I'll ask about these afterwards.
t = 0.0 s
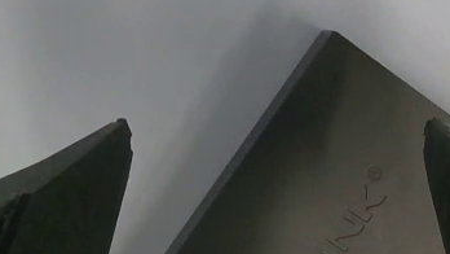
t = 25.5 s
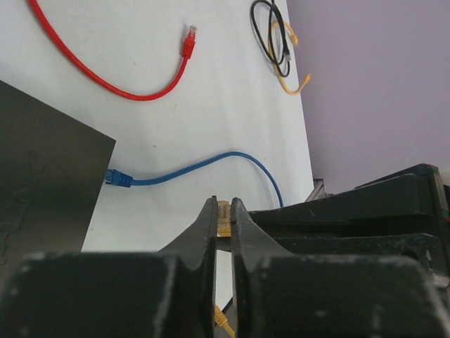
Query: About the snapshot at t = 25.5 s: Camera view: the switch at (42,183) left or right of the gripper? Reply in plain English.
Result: The lateral correction needed for the switch at (42,183) is to the left.
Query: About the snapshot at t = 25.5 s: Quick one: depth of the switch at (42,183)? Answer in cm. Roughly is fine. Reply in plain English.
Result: As far as I can tell, the switch at (42,183) is 18 cm from the camera.
